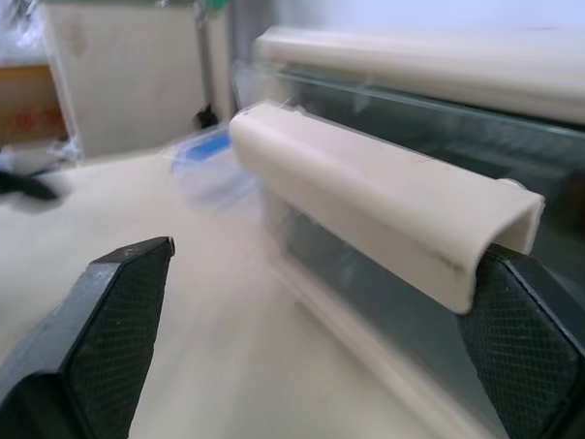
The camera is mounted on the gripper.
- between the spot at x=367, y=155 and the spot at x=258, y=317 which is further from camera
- Farther: the spot at x=258, y=317
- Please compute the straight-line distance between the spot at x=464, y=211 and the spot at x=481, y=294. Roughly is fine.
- Somewhere around 0.02 meters.
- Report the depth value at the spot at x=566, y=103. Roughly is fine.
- Around 0.11 meters.
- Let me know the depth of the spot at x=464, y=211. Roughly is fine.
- I'd estimate 0.09 meters.
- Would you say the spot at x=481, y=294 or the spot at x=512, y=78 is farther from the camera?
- The farther one is the spot at x=512, y=78.
